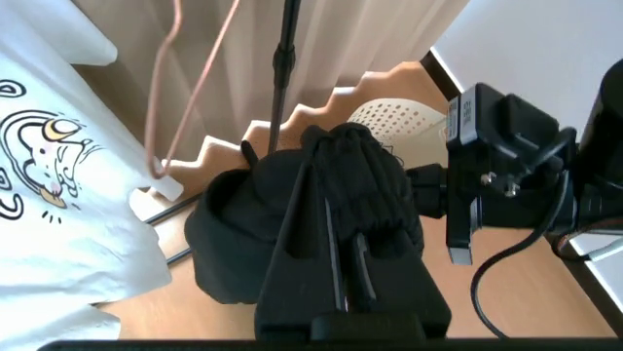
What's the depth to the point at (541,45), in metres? 1.09m
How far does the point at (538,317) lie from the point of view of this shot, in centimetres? 131cm
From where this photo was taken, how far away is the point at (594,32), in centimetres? 95cm
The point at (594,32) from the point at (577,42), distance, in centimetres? 5cm
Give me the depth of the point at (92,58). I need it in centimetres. 50cm
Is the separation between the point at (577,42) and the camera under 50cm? No
